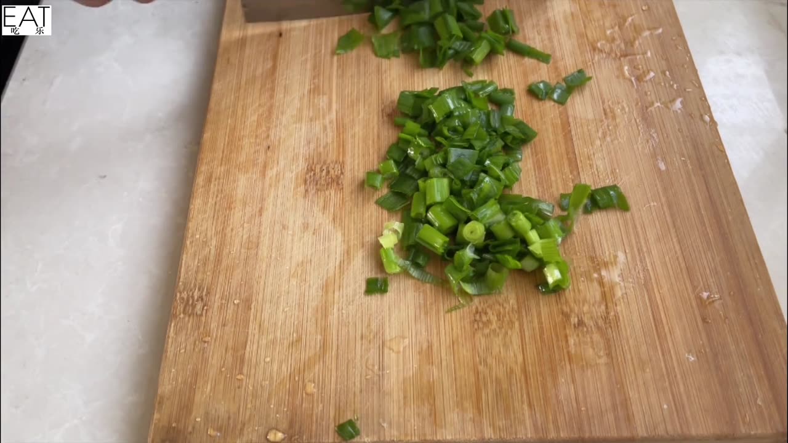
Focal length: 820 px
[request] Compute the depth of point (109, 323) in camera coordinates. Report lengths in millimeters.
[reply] Somewhere near 410 mm.
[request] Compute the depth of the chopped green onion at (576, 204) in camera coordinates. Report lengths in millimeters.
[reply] Somewhere near 362 mm.
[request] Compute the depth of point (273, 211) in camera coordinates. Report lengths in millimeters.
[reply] Somewhere near 373 mm.
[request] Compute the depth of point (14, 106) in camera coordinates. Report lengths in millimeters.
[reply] Somewhere near 463 mm.
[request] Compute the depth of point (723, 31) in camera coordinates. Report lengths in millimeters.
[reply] Somewhere near 413 mm.
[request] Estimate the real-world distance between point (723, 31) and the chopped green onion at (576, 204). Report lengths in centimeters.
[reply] Close to 13.3 cm.
